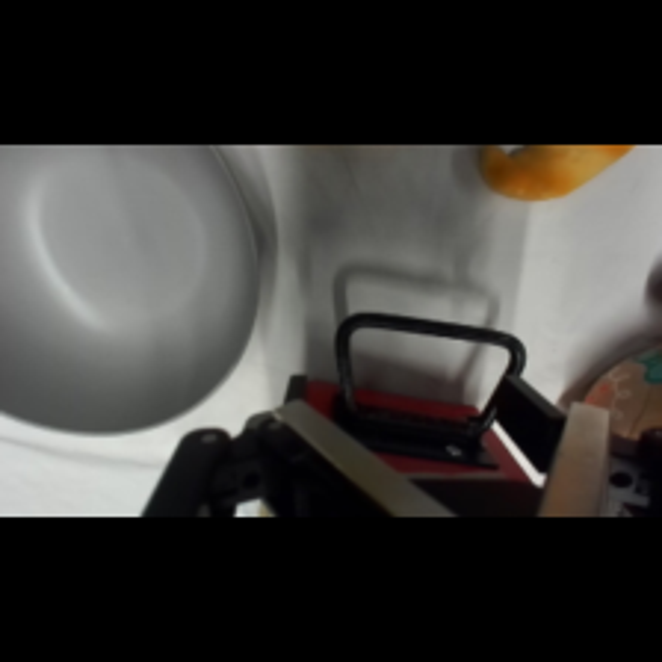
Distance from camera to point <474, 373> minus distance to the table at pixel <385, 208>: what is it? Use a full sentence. With the table at pixel <385, 208> set to zero depth, point <474, 373> sits at 1.6 inches.
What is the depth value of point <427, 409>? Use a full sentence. Point <427, 409> has a depth from the camera of 9.6 inches.
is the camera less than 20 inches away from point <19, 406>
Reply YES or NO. YES.
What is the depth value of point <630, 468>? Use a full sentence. The camera is separated from point <630, 468> by 4.0 inches.
